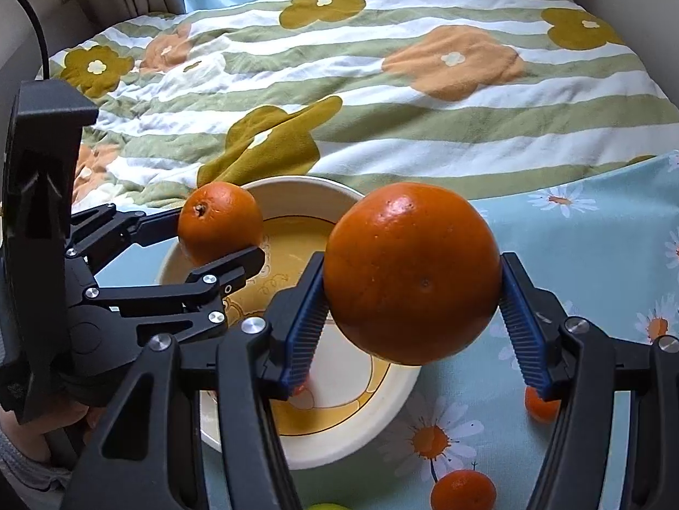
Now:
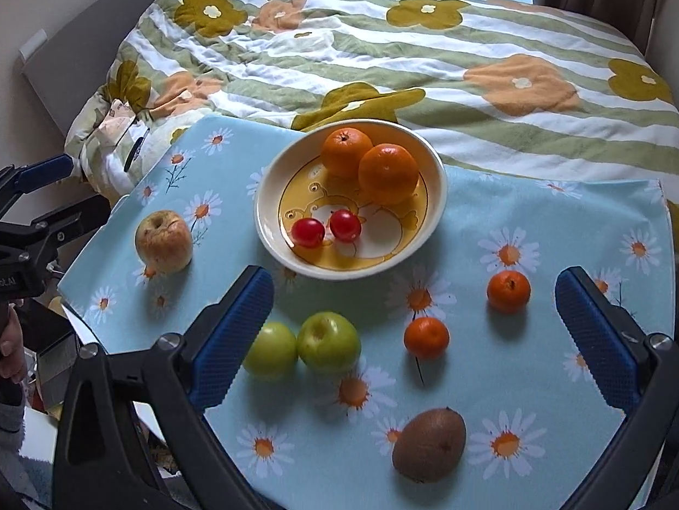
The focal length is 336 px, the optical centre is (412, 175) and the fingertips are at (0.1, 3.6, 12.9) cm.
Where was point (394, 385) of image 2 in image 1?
out of view
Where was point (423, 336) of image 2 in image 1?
[459, 503]
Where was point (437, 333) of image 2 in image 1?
[480, 496]
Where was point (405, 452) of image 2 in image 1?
out of view
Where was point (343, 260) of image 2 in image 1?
[298, 416]
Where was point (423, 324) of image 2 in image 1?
[454, 485]
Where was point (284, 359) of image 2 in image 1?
out of view
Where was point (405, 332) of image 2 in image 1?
[431, 500]
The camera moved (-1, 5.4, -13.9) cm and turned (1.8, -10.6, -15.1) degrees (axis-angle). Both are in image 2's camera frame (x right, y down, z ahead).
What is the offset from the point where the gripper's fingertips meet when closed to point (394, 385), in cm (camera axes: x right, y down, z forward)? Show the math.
Same point in image 1: out of view, so can't triangulate
Estimated depth: about 23.8 cm
Right of the camera: about -1.5 cm
Down from the camera: about 17.4 cm
From the fingertips = (right, down, depth) - fingertips = (-1.5, 17.4, 23.8) - (0.1, 3.6, 12.9) = (-1.6, 13.8, 10.9) cm
Between the fingers? no
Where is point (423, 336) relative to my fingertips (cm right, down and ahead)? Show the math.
Same point in image 1: (459, 503)
Lens distortion: too large to triangulate
Estimated depth: about 23.9 cm
Right of the camera: about 0.8 cm
Down from the camera: about 12.5 cm
From the fingertips = (right, down, depth) - fingertips = (0.8, 12.5, 23.9) - (0.1, 3.6, 12.9) = (0.7, 8.9, 11.0) cm
Between the fingers? no
